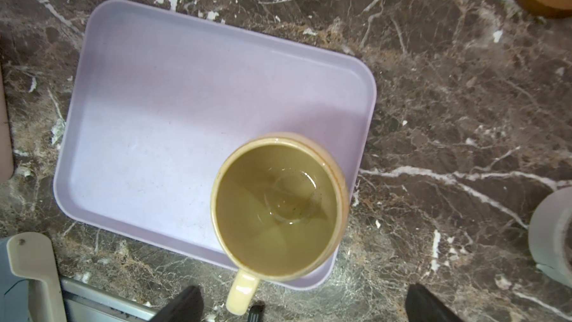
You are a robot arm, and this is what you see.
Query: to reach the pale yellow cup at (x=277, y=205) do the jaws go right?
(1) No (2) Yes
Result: (1)
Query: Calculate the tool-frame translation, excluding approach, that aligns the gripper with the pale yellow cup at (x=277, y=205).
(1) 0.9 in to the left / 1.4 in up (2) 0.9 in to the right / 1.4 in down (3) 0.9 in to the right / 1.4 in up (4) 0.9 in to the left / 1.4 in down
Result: (4)
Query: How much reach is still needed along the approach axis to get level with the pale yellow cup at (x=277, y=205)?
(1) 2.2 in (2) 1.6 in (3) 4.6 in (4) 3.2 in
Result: (3)
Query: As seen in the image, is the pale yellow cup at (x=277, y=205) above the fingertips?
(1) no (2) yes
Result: (2)
